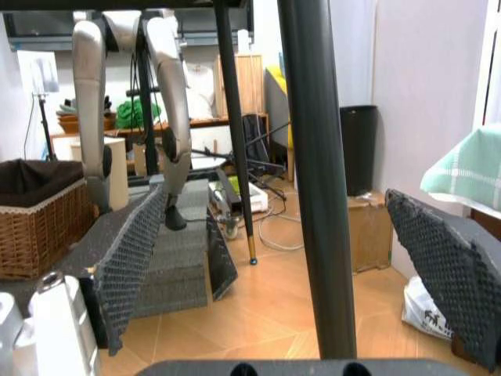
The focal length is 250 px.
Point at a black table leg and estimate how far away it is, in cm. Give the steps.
Location: (313, 180)
Opposite edges: (298, 181), (344, 176)
Size in the image = √((344 - 298)² + (181 - 176)²) = 46 px
Real size ≈ 4.8 cm
Depth = focal length × real size / size in the image = 250 × 4.8 / 46 = 26.1 cm
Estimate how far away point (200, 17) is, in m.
2.170
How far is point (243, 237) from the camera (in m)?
1.214
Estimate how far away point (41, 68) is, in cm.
166.3
